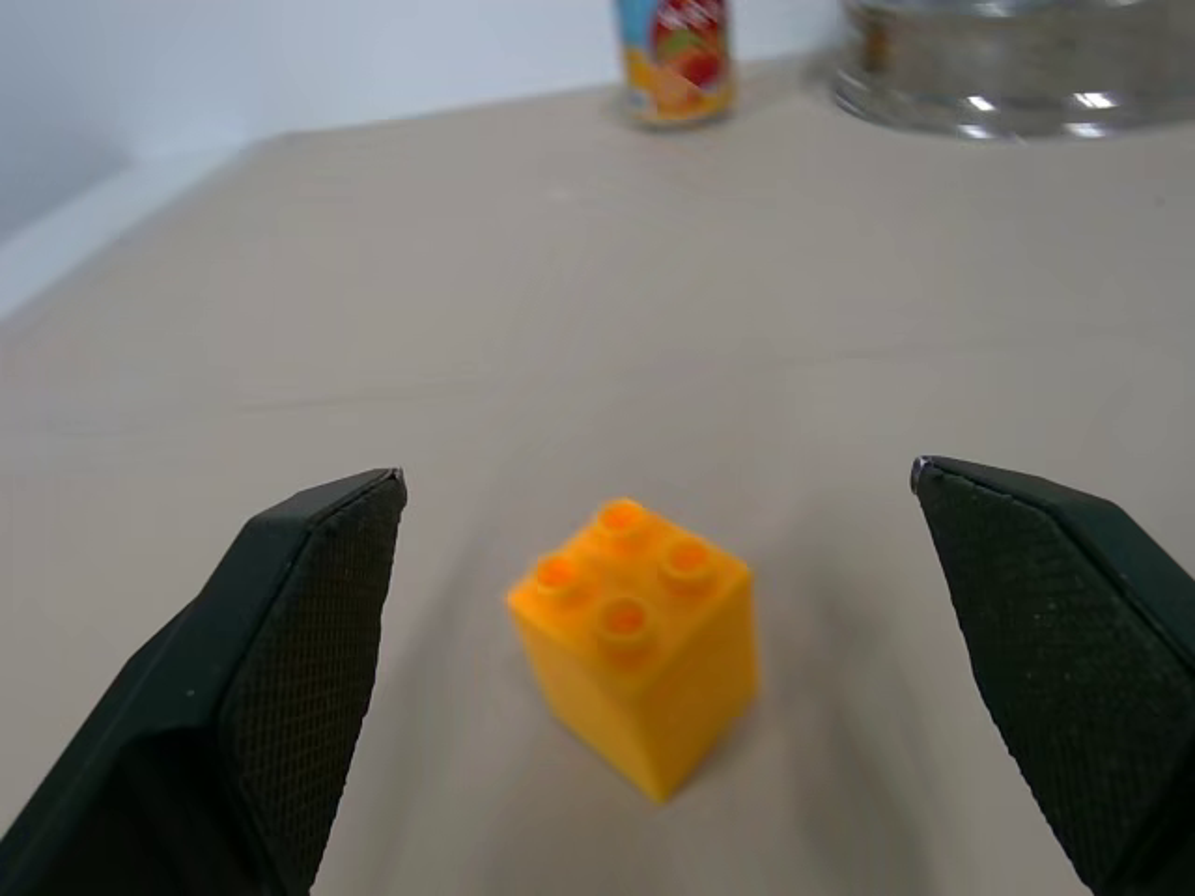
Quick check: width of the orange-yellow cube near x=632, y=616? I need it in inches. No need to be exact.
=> I'd put it at 2in.
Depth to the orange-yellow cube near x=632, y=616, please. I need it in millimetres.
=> Around 131mm.
